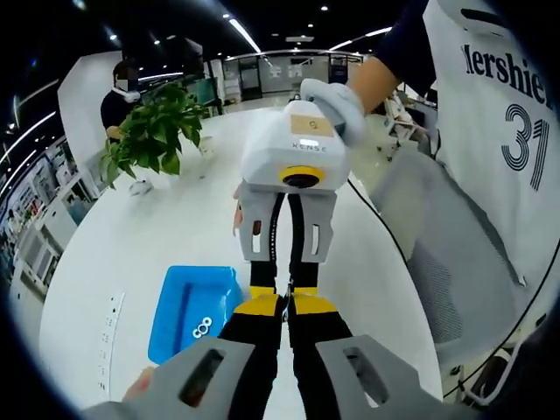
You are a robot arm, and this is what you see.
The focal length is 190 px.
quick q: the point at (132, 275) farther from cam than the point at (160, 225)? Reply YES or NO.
NO.
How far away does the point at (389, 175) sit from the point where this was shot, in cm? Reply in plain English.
Looks like 36.7cm.
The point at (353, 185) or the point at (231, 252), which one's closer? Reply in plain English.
The point at (231, 252) is nearer the lens.
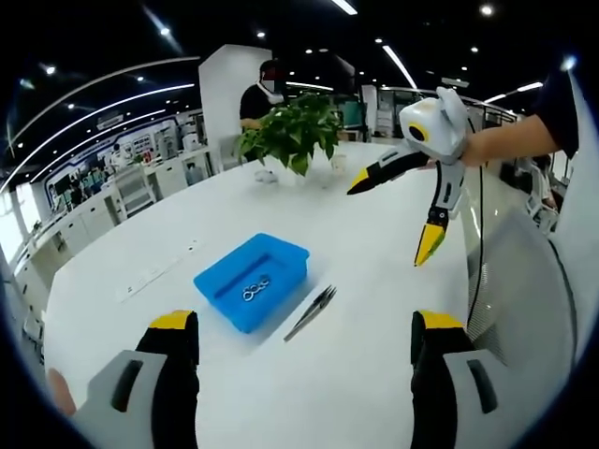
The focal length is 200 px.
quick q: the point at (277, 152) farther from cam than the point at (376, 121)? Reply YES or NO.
NO.
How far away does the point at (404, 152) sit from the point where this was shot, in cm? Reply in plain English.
Looks like 22.8cm.
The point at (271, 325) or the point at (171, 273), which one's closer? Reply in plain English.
The point at (271, 325) is nearer the lens.
